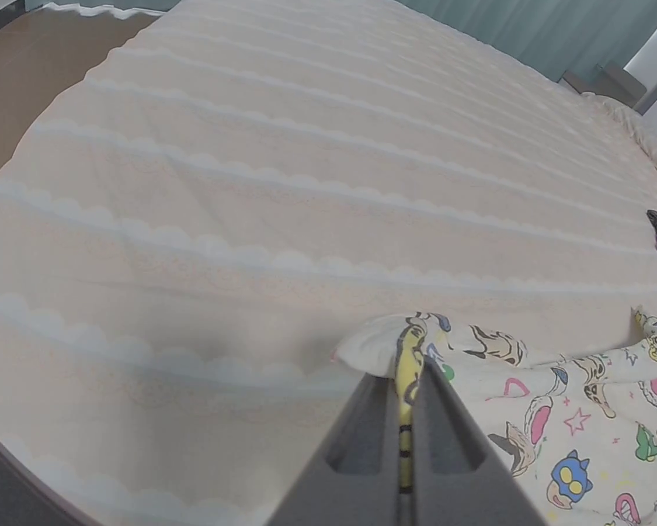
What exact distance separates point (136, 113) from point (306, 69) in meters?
0.22

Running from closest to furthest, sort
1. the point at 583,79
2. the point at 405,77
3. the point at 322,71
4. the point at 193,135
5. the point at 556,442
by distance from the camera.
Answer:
1. the point at 556,442
2. the point at 193,135
3. the point at 322,71
4. the point at 405,77
5. the point at 583,79

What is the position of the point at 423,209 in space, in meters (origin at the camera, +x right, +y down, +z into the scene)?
(0.089, -0.050, 0.276)

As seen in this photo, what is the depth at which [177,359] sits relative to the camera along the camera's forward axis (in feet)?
0.56

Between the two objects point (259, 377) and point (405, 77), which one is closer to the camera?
point (259, 377)

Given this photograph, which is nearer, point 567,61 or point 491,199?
point 491,199

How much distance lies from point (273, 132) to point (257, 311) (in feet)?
0.58

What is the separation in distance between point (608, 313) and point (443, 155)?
28.4 centimetres

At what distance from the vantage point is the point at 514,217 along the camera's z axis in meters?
0.31

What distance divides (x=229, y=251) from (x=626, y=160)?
3.726 ft

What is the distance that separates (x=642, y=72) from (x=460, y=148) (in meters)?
1.89

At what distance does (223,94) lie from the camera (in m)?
0.29

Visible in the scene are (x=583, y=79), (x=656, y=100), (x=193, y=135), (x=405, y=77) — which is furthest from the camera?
(x=583, y=79)

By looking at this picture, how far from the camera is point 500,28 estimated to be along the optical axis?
1014 mm

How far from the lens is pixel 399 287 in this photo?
0.742 feet

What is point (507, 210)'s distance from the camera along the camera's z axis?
311mm

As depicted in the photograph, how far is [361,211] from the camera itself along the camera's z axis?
10.06 inches

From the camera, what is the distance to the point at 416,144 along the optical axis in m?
0.33

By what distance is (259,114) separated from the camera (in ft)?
0.94

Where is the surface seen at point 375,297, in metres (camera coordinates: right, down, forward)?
(0.033, 0.025, 0.218)

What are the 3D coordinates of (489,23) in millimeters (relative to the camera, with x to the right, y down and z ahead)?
(718, -1119, 998)

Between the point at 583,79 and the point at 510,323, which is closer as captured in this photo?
the point at 510,323

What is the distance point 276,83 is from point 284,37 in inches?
6.03
